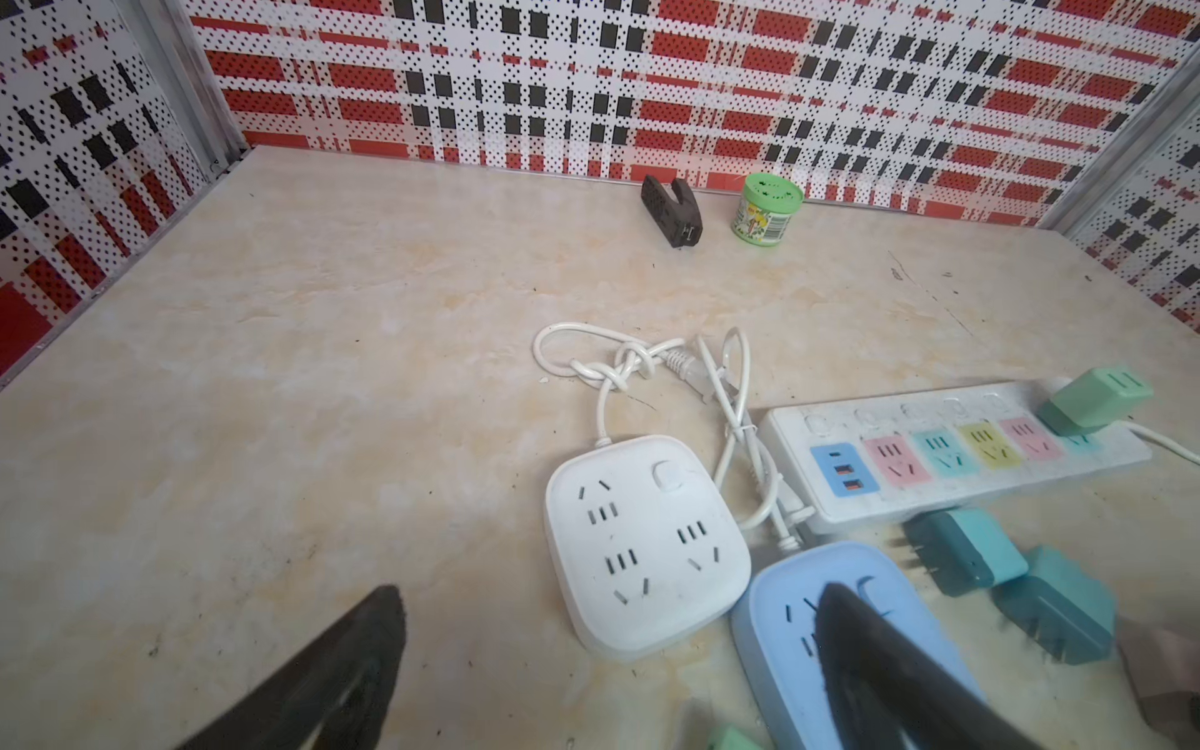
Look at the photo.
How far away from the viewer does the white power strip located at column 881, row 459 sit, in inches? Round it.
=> 11 in.
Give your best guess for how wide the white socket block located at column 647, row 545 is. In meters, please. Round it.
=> 0.10 m.
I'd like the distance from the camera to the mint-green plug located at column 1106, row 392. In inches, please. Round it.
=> 11 in.
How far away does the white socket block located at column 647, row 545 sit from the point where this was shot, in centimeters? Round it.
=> 22 cm.
